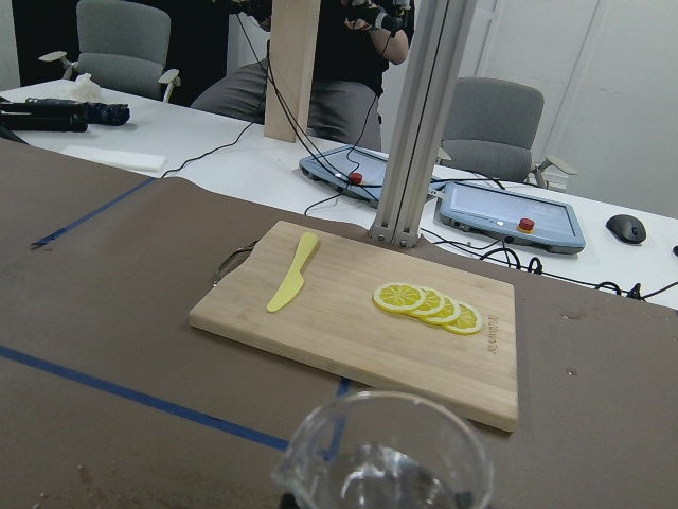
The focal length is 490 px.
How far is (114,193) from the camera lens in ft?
2.373

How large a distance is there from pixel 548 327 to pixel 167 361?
0.437 meters

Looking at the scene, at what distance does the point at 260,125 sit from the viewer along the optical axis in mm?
1438

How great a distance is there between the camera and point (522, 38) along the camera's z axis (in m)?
2.236

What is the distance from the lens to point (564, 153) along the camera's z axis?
95.65 inches

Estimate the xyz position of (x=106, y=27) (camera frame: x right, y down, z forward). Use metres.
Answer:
(-1.122, -1.084, 2.345)

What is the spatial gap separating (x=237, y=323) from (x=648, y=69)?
2.406m

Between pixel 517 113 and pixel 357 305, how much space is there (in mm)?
1762

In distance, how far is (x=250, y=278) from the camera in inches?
22.08

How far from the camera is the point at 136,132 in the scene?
124.5 cm

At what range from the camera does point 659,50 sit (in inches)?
83.71

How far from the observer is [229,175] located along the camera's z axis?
109.7 centimetres

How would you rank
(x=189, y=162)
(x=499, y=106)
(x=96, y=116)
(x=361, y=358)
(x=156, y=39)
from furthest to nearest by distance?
(x=156, y=39) > (x=499, y=106) > (x=96, y=116) > (x=189, y=162) > (x=361, y=358)

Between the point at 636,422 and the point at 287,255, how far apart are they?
1.363ft

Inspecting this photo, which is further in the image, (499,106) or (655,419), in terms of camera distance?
(499,106)

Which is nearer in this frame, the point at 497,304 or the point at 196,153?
the point at 497,304

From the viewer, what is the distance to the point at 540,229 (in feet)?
3.347

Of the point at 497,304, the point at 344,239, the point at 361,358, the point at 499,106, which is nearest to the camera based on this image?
the point at 361,358

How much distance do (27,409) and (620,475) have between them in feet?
1.636

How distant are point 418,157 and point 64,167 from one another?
557 millimetres

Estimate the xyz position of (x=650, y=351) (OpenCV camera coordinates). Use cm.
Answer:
(37.1, 11.8, 58.4)

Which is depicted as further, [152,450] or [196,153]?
[196,153]

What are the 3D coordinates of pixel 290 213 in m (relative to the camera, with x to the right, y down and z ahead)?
(-0.076, -0.060, 0.752)
